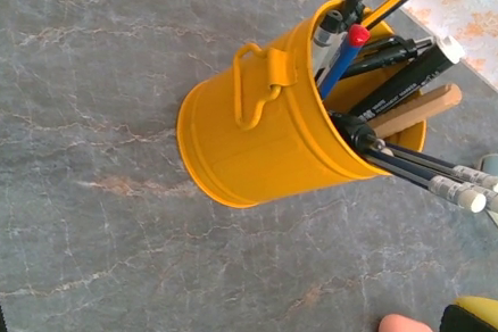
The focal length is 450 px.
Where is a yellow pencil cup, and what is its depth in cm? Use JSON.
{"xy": [258, 138], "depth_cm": 22.8}
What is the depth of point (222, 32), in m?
0.333
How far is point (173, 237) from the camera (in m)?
0.266
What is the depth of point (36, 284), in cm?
21.5
